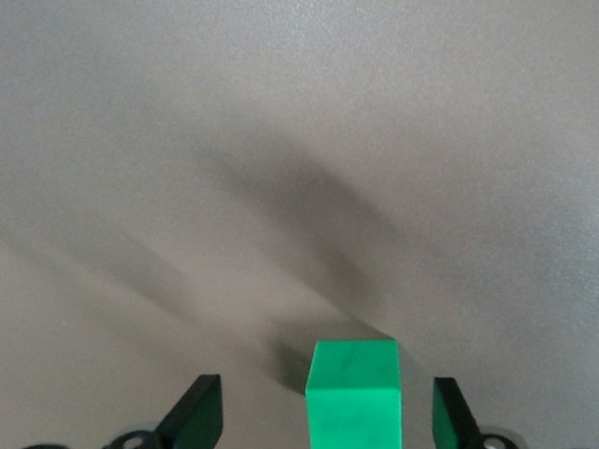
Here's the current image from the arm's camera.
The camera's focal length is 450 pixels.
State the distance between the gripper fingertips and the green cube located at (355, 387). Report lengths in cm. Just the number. 2.5
